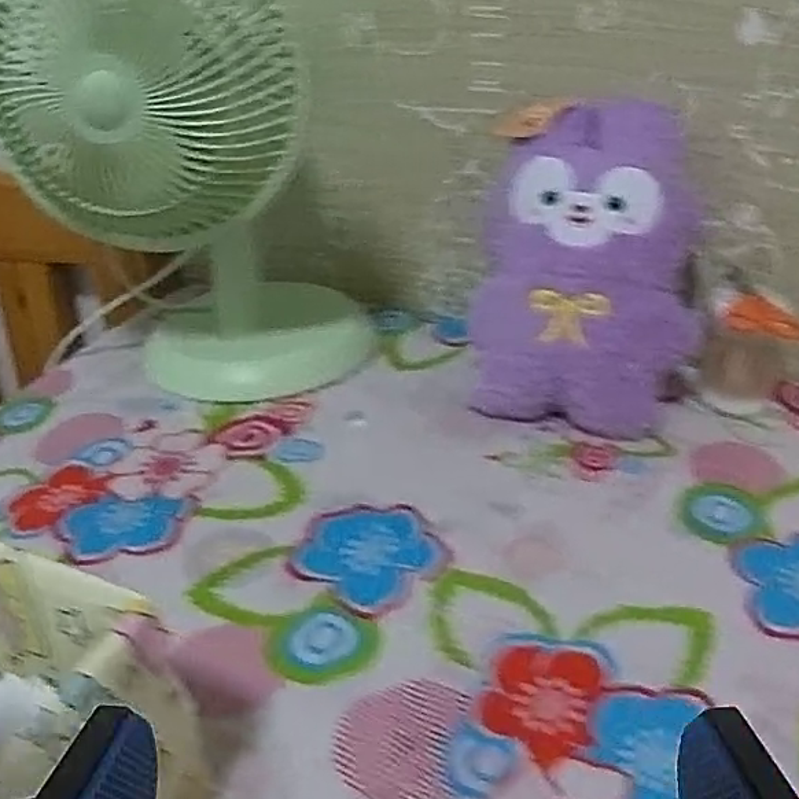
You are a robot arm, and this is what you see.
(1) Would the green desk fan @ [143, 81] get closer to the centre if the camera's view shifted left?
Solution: yes
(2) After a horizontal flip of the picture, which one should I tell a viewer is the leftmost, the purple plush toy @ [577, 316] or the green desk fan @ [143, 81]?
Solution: the purple plush toy
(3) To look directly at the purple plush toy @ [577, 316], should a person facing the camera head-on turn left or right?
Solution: left
